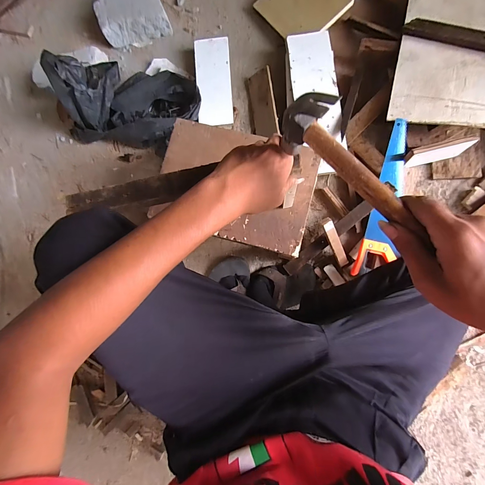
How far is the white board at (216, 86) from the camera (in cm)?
76.9
